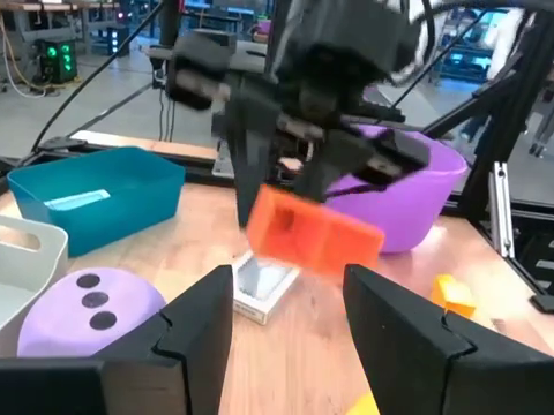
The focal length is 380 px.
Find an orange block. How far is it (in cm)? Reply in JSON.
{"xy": [300, 234], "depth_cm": 19.4}
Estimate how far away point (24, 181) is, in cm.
45.6
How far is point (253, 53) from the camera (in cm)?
104.3
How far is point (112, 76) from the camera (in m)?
5.05
